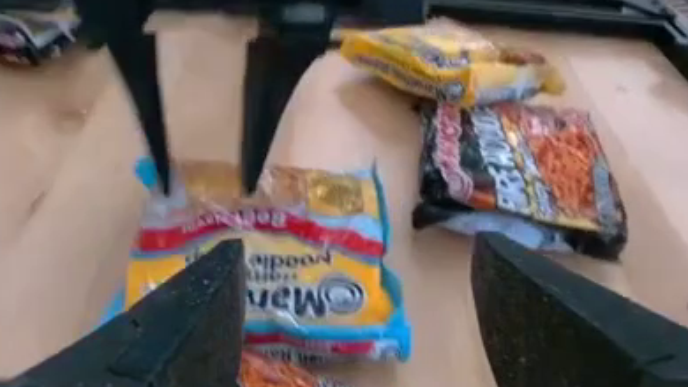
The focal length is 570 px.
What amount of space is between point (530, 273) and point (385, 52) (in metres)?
0.341

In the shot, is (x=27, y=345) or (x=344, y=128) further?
(x=344, y=128)

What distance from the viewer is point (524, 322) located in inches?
3.47

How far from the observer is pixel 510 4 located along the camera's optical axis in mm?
555

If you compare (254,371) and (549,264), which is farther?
(254,371)

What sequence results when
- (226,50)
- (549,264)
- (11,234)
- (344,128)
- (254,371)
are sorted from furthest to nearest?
1. (226,50)
2. (344,128)
3. (11,234)
4. (254,371)
5. (549,264)

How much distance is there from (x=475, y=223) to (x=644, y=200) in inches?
5.10

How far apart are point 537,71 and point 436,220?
168 millimetres

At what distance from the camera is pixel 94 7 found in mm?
200

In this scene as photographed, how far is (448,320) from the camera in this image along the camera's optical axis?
28.7 centimetres

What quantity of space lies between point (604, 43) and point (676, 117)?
117 mm

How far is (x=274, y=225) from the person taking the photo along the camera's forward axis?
0.261 m

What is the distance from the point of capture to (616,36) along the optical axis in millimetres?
554

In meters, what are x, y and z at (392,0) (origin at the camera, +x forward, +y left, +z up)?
(0.238, -0.020, 0.080)

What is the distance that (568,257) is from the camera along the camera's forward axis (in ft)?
1.086

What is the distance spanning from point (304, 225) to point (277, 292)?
36mm

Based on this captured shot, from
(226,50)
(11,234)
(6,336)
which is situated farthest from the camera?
(226,50)

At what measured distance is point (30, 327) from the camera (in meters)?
0.252

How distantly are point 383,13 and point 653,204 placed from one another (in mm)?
237

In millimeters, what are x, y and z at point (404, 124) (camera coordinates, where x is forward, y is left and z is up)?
(410, -42, 49)

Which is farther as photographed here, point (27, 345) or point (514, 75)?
point (514, 75)

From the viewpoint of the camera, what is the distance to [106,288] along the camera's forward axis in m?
0.274

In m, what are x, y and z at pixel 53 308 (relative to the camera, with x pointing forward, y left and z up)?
(0.261, 0.137, -0.054)
